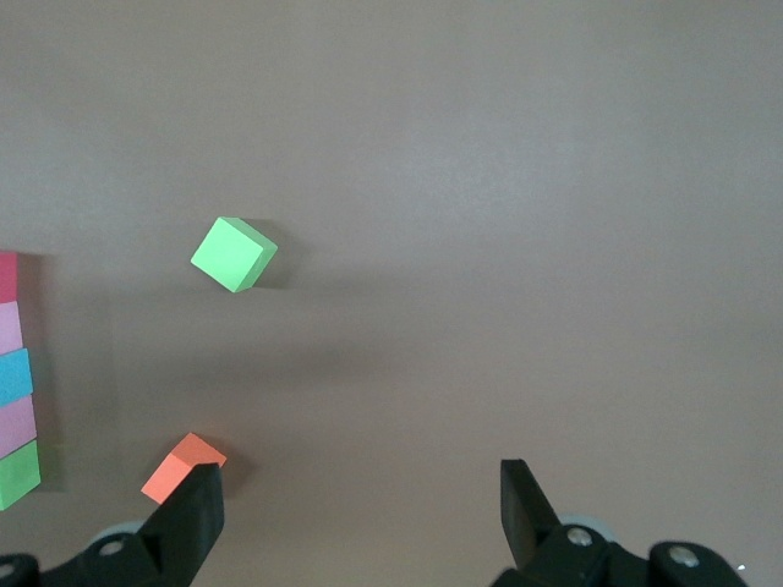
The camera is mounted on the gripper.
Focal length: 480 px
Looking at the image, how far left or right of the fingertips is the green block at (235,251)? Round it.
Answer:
0.16 m to the left, approximately.
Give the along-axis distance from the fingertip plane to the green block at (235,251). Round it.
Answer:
Estimated 0.36 m.
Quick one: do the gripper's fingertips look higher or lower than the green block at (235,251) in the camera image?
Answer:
In the camera image, the gripper's fingertips appear lower than the green block at (235,251).
